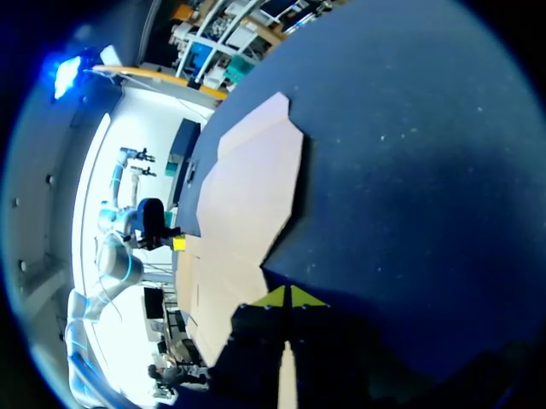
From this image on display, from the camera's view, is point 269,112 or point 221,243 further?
point 221,243

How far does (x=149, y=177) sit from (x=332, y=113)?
3262mm

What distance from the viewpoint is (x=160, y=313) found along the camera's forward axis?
4.558 ft

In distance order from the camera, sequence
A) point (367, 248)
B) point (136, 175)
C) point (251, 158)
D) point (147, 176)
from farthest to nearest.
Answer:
point (147, 176) > point (136, 175) > point (251, 158) > point (367, 248)

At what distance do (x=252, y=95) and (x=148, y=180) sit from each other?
3.072 meters

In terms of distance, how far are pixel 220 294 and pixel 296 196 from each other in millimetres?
156

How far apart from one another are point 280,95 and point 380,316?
0.694ft

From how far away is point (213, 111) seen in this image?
110.75 inches

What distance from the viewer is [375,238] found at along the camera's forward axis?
0.078 metres

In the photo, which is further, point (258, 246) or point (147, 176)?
point (147, 176)

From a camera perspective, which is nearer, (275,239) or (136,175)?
(275,239)

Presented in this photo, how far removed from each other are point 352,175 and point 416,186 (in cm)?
3.7

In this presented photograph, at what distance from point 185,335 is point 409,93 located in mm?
3592

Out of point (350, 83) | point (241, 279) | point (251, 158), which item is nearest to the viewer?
point (350, 83)

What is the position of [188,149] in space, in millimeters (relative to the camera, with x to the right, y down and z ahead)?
(-745, -538, 1161)

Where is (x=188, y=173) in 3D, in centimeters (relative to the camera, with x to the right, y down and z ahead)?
(-31.3, -14.8, 50.6)

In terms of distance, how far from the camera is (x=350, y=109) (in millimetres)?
100

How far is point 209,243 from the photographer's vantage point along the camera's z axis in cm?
24.7

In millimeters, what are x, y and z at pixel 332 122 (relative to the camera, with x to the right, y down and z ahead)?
(33, -69, 111)

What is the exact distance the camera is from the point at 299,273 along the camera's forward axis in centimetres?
11.0

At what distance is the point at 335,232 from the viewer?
96mm

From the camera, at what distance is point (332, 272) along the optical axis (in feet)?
0.304

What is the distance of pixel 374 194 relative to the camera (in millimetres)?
82
